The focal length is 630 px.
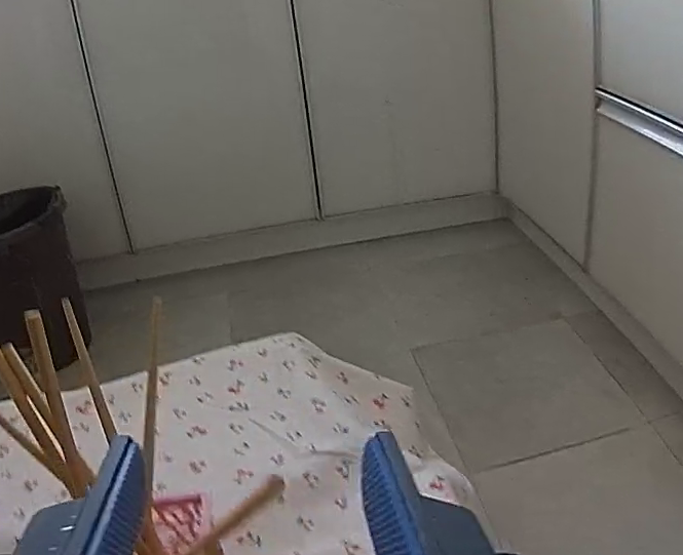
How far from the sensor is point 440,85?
4.087 feet

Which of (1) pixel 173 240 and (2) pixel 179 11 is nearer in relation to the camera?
(2) pixel 179 11

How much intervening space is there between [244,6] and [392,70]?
0.314 metres

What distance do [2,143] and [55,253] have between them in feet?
0.982

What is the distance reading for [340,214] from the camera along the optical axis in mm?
1343

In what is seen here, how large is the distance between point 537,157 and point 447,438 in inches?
22.99

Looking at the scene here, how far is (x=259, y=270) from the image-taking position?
134.7cm

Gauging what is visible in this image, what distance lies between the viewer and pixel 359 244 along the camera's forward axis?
139.5cm

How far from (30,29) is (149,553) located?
1041 millimetres

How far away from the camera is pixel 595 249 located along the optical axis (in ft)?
3.344

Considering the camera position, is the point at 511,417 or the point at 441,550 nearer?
the point at 441,550

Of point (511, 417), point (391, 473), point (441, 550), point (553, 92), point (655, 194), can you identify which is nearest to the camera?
point (441, 550)

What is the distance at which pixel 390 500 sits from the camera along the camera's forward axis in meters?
0.101

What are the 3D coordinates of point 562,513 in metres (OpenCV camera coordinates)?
(0.288, 0.294, 0.734)

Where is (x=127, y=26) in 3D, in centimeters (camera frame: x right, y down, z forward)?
(-38.2, -47.1, 106.1)

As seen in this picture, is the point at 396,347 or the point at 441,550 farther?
the point at 396,347

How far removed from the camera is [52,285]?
40.10 inches

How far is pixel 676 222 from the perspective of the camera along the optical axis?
0.781m

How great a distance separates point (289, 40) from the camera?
114.2 centimetres

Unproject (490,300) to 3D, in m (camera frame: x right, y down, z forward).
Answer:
(0.283, 0.041, 1.178)

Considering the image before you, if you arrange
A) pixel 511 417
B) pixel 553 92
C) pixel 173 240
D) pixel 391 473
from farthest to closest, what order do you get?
pixel 173 240, pixel 553 92, pixel 511 417, pixel 391 473

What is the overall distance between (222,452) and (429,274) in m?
0.834

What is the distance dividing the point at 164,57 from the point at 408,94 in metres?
0.484
